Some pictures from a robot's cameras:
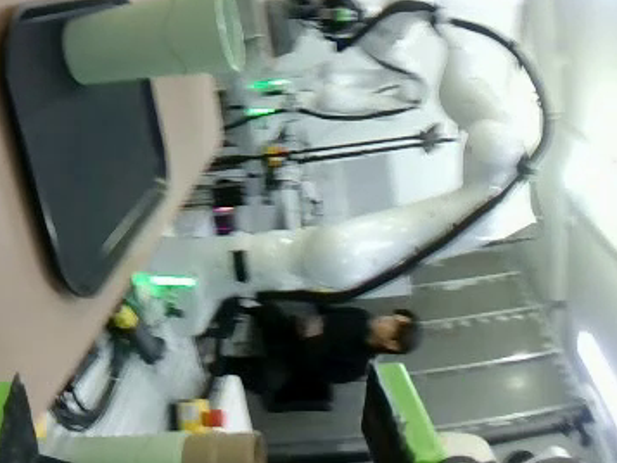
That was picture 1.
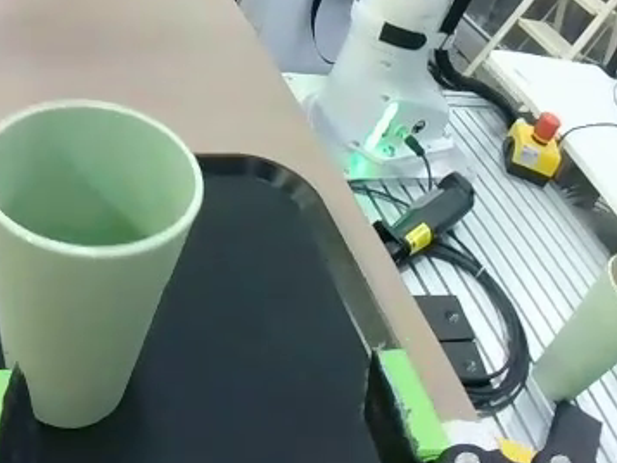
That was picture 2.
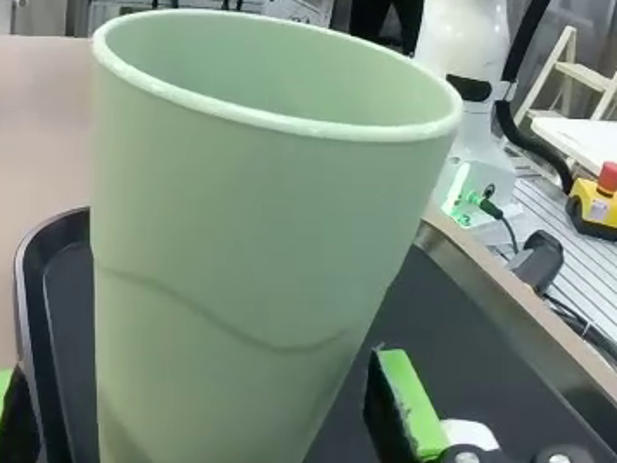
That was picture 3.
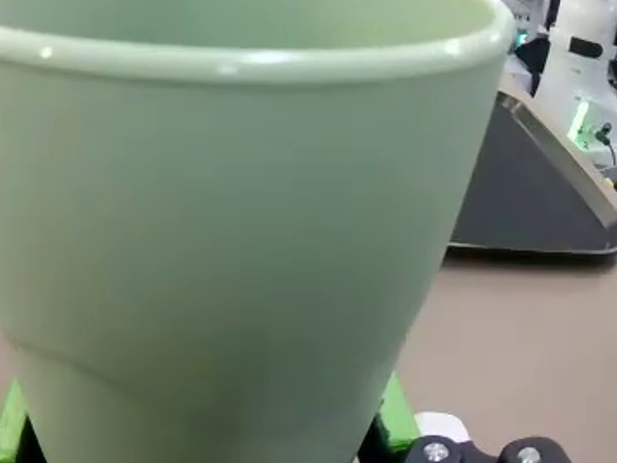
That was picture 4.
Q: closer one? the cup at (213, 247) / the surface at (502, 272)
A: That's the cup at (213, 247).
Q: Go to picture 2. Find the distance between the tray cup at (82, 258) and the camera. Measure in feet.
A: The tray cup at (82, 258) sits about 0.6 ft away.
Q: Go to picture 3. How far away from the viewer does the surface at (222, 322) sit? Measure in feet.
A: About 0.4 ft from the camera.
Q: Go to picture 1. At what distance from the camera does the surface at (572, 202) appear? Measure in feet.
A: Somewhere near 13.3 ft.
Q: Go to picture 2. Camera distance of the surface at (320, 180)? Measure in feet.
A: It's about 1.7 ft away.
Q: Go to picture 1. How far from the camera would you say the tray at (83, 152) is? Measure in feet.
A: Looks like 1.9 ft.
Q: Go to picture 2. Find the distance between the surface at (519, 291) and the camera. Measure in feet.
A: 2.4 ft.
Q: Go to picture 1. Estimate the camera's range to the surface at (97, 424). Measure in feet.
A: 2.8 ft, roughly.
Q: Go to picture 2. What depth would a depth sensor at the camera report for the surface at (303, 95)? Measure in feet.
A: It's roughly 2.9 ft from the lens.
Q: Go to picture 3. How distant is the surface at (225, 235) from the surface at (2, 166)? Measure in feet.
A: Best guess: 1.1 ft.
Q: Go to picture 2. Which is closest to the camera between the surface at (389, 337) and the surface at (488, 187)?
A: Pretty sure it's the surface at (389, 337).
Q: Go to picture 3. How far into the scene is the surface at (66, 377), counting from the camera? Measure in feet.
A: The surface at (66, 377) sits about 0.8 ft away.
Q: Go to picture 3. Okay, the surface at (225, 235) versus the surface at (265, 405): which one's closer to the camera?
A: The surface at (225, 235) is closer to the camera.
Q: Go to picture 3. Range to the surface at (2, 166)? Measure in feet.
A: The camera is 1.2 ft from the surface at (2, 166).
